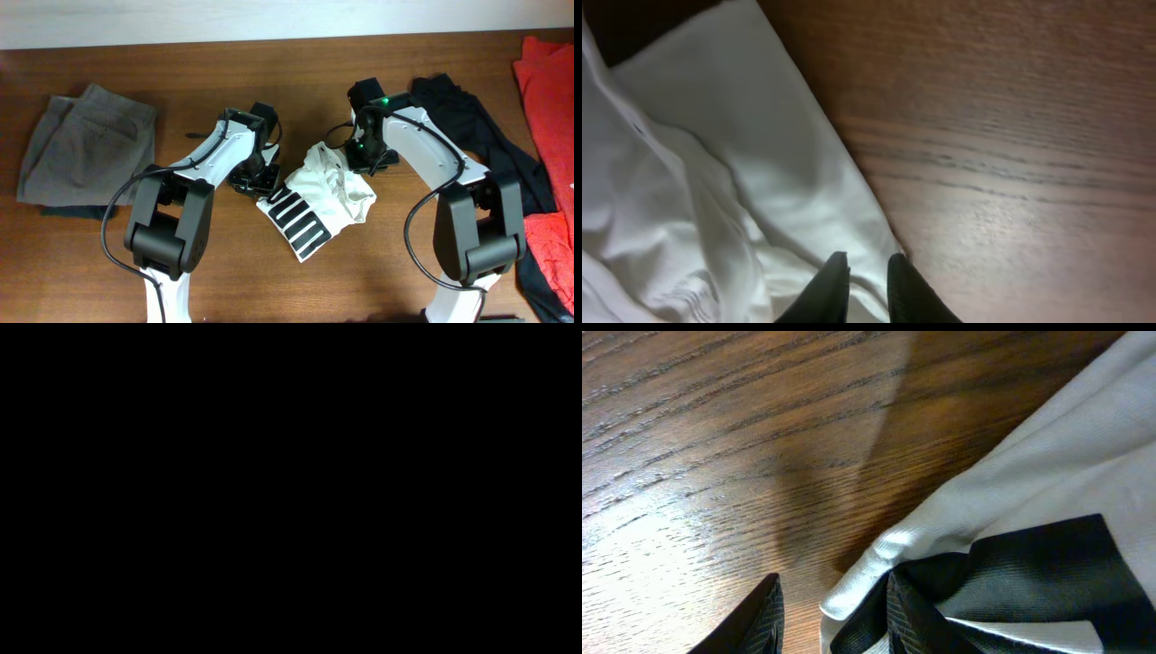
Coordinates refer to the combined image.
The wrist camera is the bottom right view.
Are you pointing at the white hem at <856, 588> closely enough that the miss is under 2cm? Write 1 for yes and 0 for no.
1
